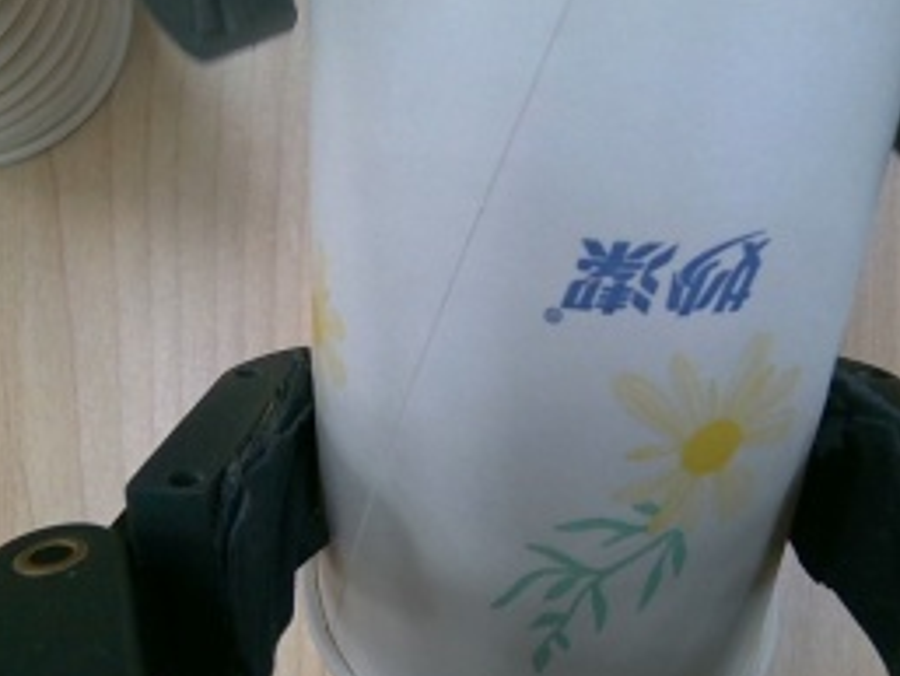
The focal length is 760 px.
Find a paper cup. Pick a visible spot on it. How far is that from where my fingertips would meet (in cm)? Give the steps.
Where the fingertips would meet: pixel (540, 406), depth: about 11.2 cm
Paper cup: pixel (604, 134), depth: about 5.6 cm
Ahead = object depth - fingertip depth = 5.6 - 11.2 = -5.6 cm
Right of the fingertips: about 0.0 cm
Down from the fingertips: about -2.1 cm
Straight-line distance = sqrt(ahead^2 + right^2 + down^2) = sqrt((-5.6)^2 + 0.0^2 + (-2.1)^2) = 6.0 cm
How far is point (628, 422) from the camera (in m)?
0.065
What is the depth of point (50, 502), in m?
0.168
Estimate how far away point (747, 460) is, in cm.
7.0
